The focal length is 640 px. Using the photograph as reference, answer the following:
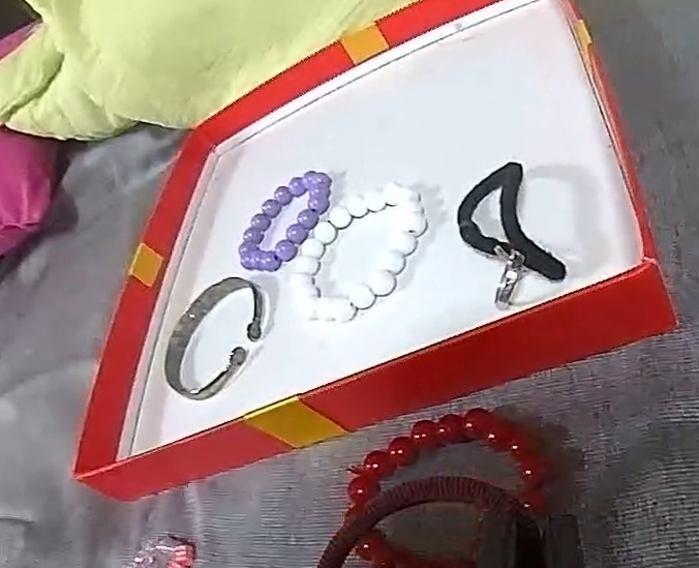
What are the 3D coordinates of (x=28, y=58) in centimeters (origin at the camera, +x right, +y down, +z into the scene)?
(-33.1, -22.6, 54.9)

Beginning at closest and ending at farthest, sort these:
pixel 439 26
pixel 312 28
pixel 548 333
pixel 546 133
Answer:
1. pixel 548 333
2. pixel 546 133
3. pixel 439 26
4. pixel 312 28

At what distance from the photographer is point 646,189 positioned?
0.684 feet

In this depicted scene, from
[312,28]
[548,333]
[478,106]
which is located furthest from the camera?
[312,28]

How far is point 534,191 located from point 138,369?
22.4 centimetres

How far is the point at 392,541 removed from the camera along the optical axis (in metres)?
0.18

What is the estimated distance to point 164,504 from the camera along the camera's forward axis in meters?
0.26

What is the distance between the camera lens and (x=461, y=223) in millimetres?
237

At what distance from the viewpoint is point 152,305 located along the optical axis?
1.176 feet

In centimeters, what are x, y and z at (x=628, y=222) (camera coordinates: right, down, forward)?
(9.2, -2.2, 19.8)

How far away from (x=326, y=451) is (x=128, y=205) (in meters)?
0.41

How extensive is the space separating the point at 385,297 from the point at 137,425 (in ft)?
0.51

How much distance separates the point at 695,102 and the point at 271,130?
280 millimetres

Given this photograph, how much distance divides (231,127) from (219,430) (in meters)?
0.28

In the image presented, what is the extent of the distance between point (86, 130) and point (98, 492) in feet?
1.23

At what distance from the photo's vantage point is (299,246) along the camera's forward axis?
1.002 feet

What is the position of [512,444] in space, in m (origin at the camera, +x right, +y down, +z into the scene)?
(0.045, 0.045, 0.171)

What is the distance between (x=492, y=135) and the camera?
0.27 meters

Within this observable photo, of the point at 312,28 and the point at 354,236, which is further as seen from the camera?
the point at 312,28

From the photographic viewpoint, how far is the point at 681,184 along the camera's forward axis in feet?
0.66

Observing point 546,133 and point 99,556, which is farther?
point 99,556

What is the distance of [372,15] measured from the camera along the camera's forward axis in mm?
399

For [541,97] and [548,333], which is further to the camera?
[541,97]
